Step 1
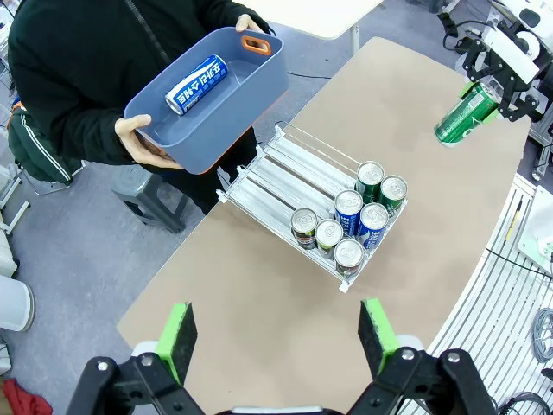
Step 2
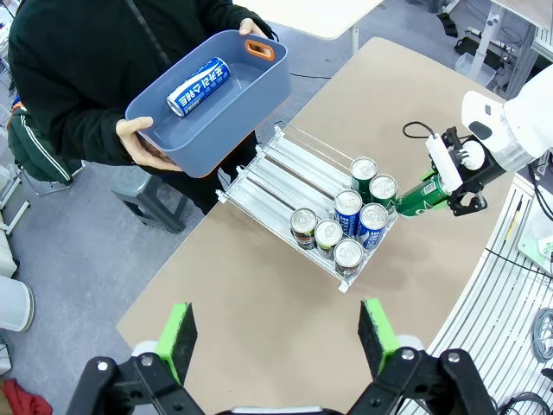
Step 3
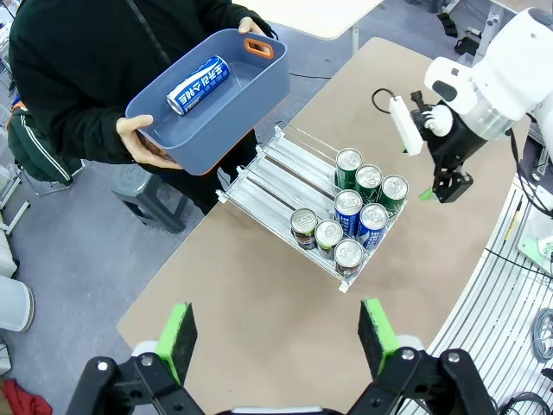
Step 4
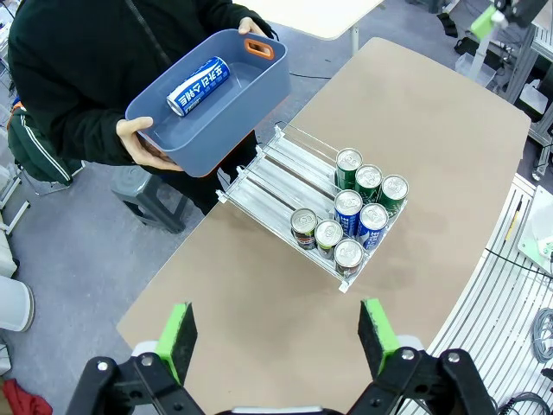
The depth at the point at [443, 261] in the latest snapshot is 614 millimeters.
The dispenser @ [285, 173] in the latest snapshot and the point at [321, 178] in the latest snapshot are 90 millimeters apart.
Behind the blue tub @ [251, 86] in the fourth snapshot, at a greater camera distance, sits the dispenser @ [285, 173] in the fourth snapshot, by 277 millimeters.
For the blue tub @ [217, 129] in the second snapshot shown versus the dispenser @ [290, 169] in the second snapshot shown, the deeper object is the dispenser.
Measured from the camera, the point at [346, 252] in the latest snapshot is 536 millimeters away.
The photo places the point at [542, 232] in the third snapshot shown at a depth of 675 millimeters.
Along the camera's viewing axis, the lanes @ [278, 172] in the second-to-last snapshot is 761 millimeters out.
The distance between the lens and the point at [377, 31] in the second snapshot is 2194 millimeters.
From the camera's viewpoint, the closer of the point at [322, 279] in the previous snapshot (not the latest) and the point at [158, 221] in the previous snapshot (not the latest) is the point at [322, 279] in the previous snapshot (not the latest).
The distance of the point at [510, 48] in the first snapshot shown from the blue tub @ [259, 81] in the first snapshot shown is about 396 millimeters.
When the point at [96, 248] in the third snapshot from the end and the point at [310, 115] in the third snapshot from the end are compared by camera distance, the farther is the point at [96, 248] in the third snapshot from the end.
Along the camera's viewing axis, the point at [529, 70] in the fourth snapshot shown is 1205 millimeters out.
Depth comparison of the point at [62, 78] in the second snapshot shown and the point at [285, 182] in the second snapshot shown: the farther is the point at [285, 182] in the second snapshot shown.
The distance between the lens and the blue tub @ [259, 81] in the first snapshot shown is 506 millimeters.
